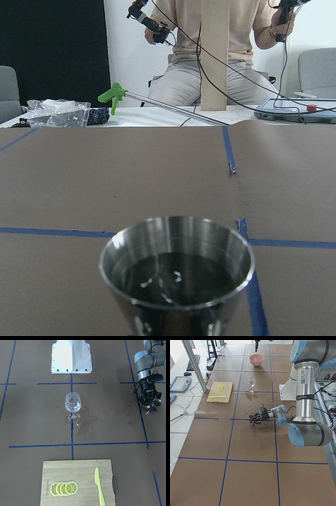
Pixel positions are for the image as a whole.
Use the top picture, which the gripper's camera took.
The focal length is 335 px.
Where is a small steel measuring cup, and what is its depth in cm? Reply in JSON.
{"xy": [175, 287], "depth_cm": 12.1}
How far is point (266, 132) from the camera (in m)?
0.61
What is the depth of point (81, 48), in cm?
236.9
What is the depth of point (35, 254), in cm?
30.9
